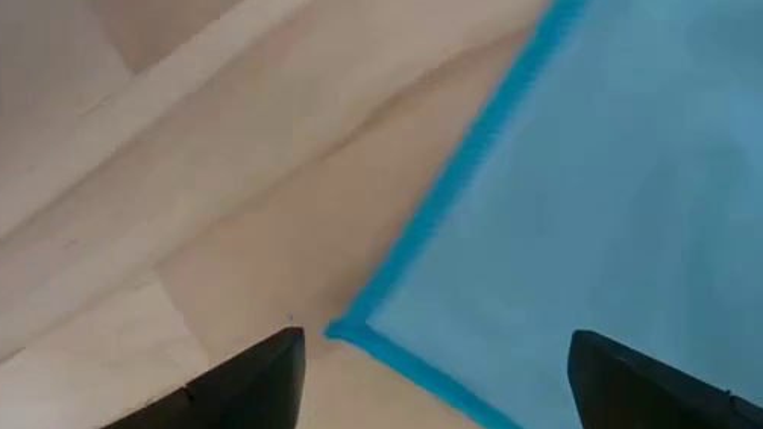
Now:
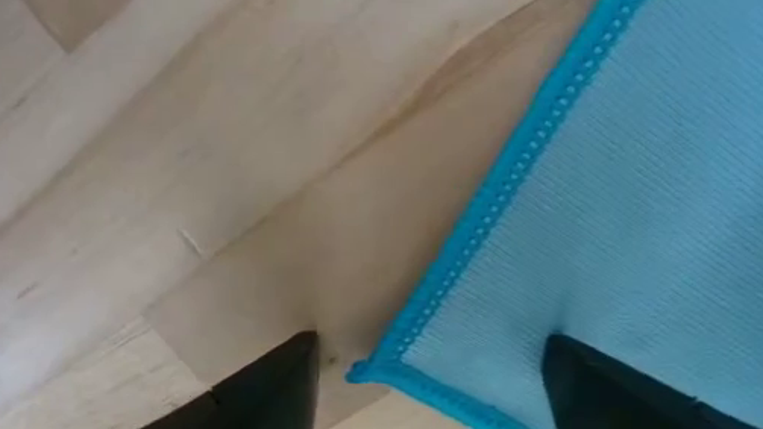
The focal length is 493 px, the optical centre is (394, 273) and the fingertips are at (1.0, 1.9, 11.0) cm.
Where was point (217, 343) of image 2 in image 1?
[211, 298]
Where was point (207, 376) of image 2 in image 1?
[195, 325]
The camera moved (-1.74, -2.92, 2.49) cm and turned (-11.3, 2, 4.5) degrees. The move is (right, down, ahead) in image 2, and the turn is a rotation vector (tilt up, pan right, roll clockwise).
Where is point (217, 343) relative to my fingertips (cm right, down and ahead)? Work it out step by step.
Match in image 1: (211, 298)
Lens distortion: small
Corrected for the turn = (211, 298) rotated by (11.3, -2, -4.5) degrees = (189, 215)
Disparity in y = 215 - 343 = -128 px
Pixels from centre = 215 - 273 = -58 px
Depth = (focal length * move down - pixels from centre * move ahead) / disparity = (493 * (-2.92) - (-58) * 2.49) / (-128) = (-1439.56 - (-144.42)) / (-128) = -1295.14 / (-128) = 10.1 cm
Right of the camera = (x - centre x) * depth / focal length = (217 - 394) * 10.1 / 493 = -3.6 cm
Down from the camera = (y - centre y) * depth / focal length = (343 - 273) * 10.1 / 493 = 1.4 cm
From the fingertips = (right, down, depth) - fingertips = (-3.6, 1.4, 10.1) - (1.0, 1.9, 11.0) = (-4.6, -0.5, -0.9) cm
Is that point where the fingertips would close? maybe
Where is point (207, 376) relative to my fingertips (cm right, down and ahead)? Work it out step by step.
Match in image 1: (195, 325)
Lens distortion: small
Corrected for the turn = (195, 325) rotated by (11.3, -2, -4.5) degrees = (177, 244)
Disparity in y = 244 - 376 = -132 px
Pixels from centre = 244 - 273 = -29 px
Depth = (focal length * move down - pixels from centre * move ahead) / disparity = (493 * (-2.92) - (-29) * 2.49) / (-132) = (-1439.56 - (-72.21)) / (-132) = -1367.35 / (-132) = 10.4 cm
Right of the camera = (x - centre x) * depth / focal length = (207 - 394) * 10.4 / 493 = -3.9 cm
Down from the camera = (y - centre y) * depth / focal length = (376 - 273) * 10.4 / 493 = 2.2 cm
From the fingertips = (right, down, depth) - fingertips = (-3.9, 2.2, 10.4) - (1.0, 1.9, 11.0) = (-4.9, 0.3, -0.6) cm
Is that point where the fingertips would close? maybe
